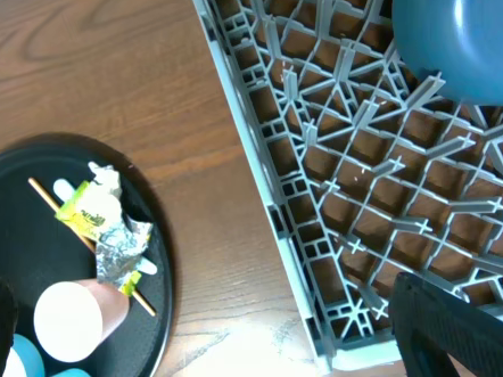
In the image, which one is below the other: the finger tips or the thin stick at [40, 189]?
The finger tips appear below the thin stick at [40, 189] in the image.
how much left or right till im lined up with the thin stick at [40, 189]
It's 8.4 inches left.
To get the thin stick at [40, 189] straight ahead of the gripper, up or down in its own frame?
Move the gripper down.
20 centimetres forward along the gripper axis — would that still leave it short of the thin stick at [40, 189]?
Yes
